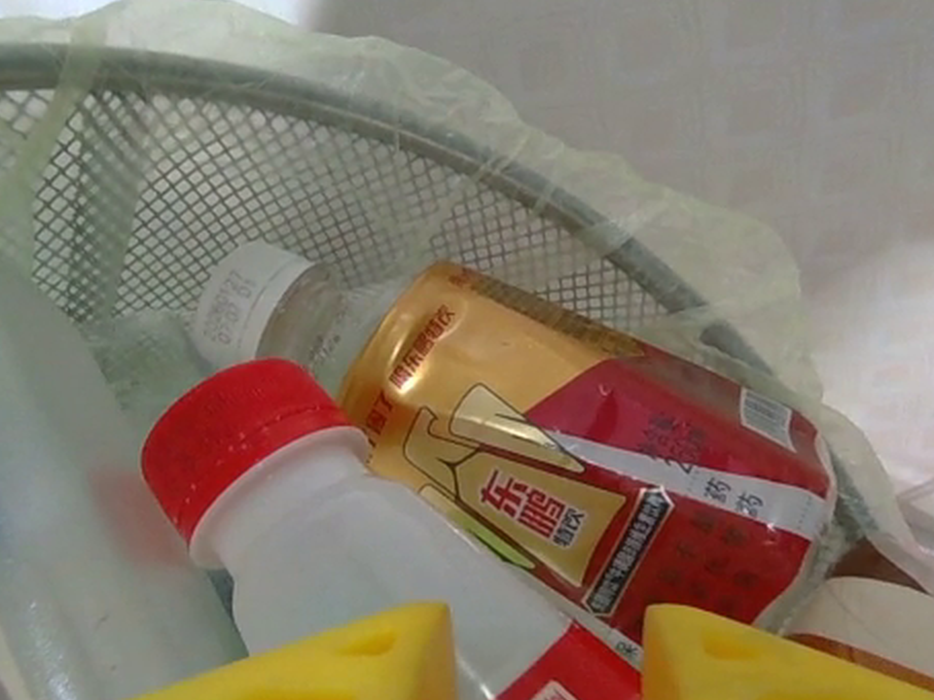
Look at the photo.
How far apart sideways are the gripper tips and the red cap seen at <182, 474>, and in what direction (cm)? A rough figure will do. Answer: 6 centimetres to the left.
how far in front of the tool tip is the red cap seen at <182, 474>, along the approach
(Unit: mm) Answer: 36 millimetres.
